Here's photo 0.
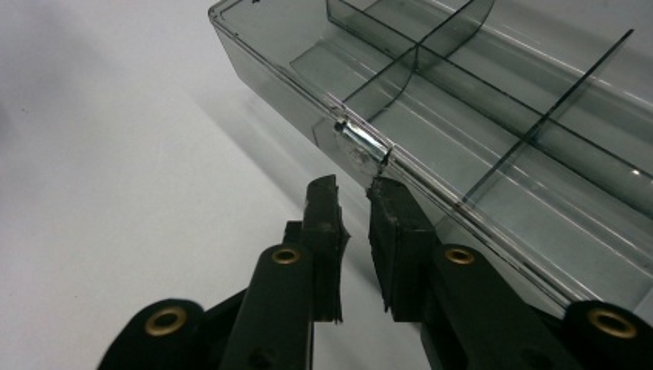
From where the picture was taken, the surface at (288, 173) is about 15.2cm away.
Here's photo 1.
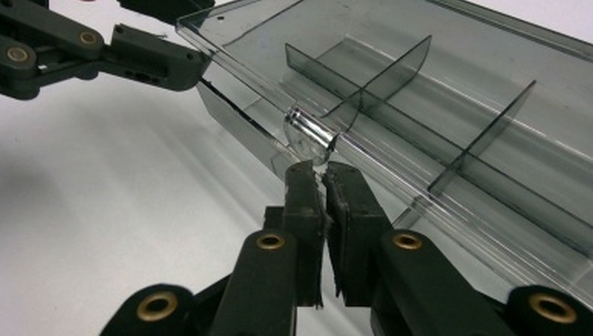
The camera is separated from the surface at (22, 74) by 10.3cm.
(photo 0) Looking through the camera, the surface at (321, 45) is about 18.7cm away.
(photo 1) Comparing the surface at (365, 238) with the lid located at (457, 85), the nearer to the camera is the surface at (365, 238).
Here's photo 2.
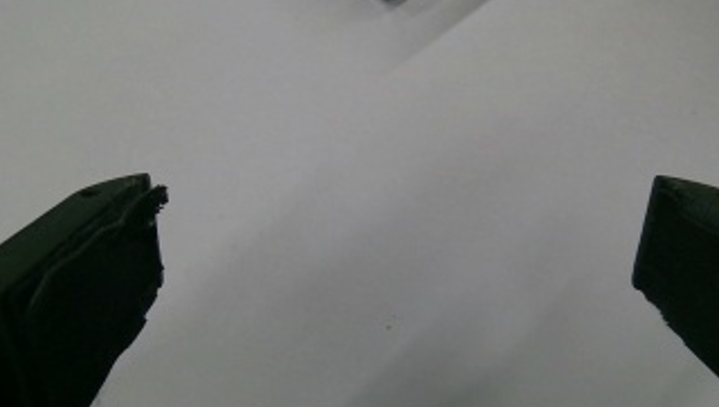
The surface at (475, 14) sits 20.4cm from the camera.
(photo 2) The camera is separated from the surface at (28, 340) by 6.0cm.
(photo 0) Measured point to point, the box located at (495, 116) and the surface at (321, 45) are 9.9cm apart.
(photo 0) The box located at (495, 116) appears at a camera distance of 14.8cm.
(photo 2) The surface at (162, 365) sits 15.3cm from the camera.
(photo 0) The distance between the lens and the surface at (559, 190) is 13.1cm.
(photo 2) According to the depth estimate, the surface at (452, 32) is 20.1cm from the camera.
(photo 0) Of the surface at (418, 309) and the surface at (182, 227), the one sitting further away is the surface at (182, 227).
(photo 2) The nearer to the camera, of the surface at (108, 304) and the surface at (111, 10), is the surface at (108, 304).
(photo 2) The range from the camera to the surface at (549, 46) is 19.1cm.
